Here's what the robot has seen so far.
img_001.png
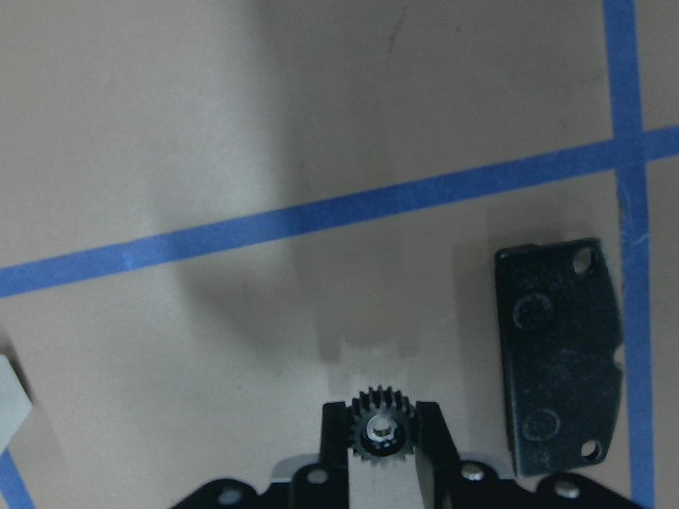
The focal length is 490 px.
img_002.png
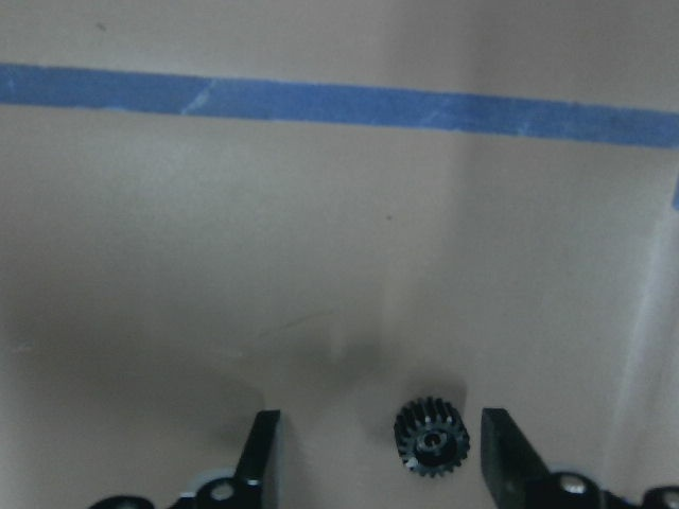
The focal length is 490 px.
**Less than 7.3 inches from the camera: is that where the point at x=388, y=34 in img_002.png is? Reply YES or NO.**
YES

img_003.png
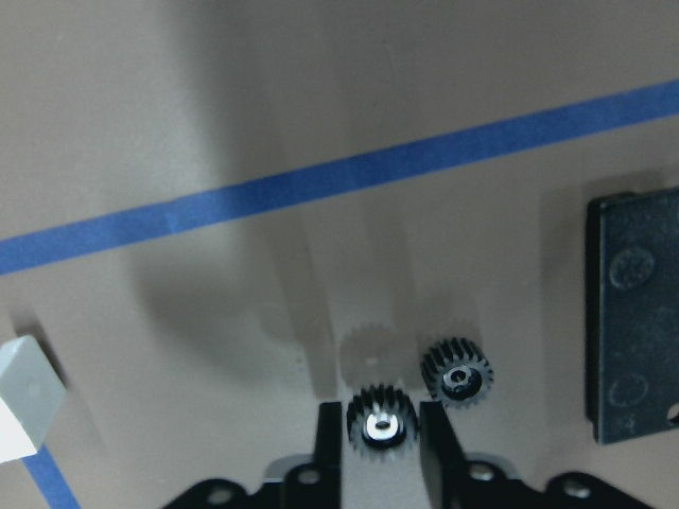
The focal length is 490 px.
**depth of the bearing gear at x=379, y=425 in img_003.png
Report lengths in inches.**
roughly 6.3 inches

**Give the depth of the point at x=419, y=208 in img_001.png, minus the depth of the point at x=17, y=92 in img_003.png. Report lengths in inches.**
1.5 inches

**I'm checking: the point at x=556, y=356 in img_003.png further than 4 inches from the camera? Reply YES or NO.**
YES

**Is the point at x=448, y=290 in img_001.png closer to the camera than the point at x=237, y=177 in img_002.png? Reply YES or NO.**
NO

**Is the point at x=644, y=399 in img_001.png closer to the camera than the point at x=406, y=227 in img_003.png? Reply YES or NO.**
NO

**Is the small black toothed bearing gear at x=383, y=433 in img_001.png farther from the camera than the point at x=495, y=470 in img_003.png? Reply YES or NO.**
YES

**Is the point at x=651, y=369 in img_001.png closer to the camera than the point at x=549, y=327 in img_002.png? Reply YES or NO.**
NO

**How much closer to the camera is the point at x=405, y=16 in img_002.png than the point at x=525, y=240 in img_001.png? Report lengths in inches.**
1.7 inches

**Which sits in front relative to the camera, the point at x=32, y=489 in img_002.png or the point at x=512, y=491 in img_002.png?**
the point at x=512, y=491 in img_002.png

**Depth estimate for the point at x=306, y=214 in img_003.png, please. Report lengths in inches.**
roughly 5.7 inches

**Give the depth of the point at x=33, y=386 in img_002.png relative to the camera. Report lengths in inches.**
roughly 5.9 inches

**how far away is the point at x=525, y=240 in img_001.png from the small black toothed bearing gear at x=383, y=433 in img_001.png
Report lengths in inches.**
roughly 3.2 inches

